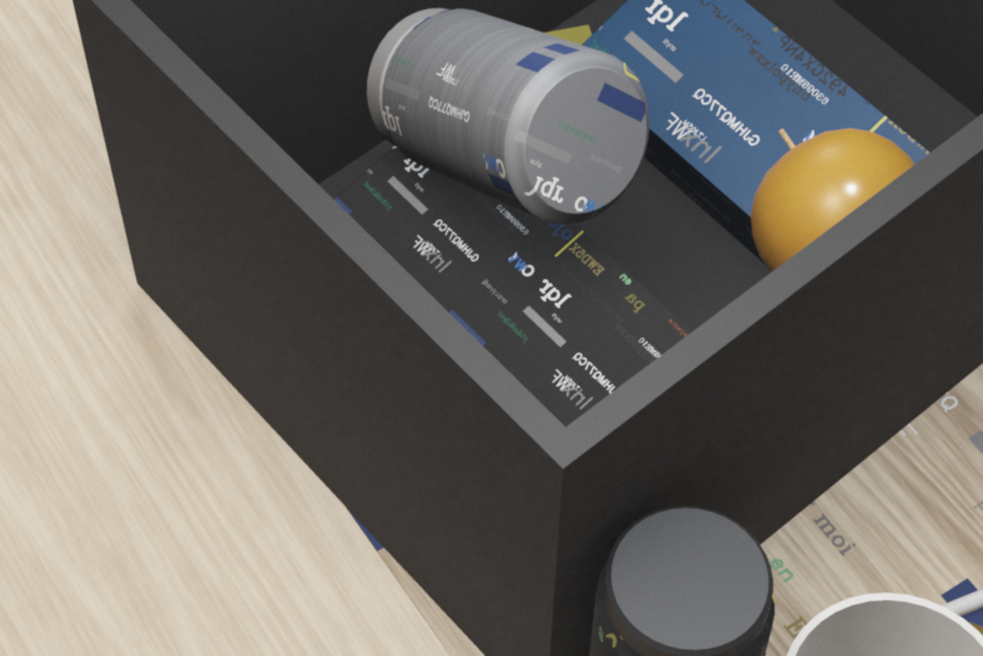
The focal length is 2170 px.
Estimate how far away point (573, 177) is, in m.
0.879
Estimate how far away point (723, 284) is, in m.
1.057
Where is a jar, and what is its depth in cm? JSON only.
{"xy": [511, 111], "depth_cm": 86.1}
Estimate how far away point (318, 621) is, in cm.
96.1
